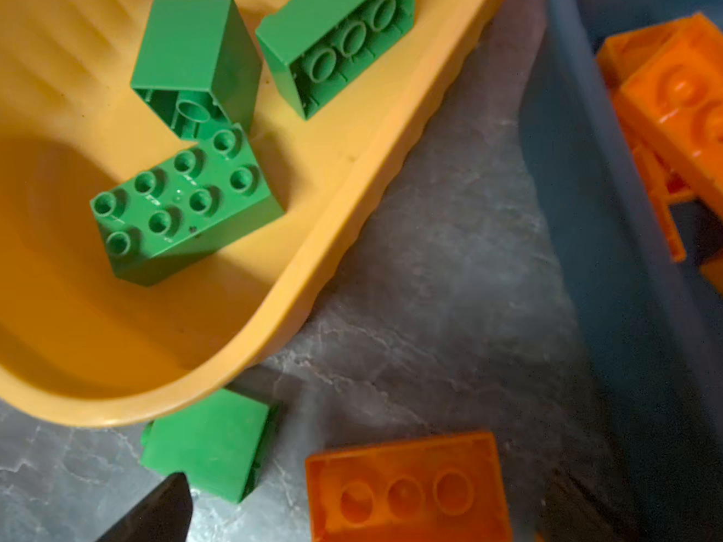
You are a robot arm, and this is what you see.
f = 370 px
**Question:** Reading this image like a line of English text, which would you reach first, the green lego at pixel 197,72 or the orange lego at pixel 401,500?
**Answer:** the green lego

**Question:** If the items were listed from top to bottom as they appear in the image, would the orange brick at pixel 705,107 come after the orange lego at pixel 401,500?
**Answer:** no

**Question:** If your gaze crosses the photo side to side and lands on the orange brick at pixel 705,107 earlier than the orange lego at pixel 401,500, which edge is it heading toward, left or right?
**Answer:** left

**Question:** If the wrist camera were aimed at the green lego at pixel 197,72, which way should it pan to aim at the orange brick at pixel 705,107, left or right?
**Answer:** right

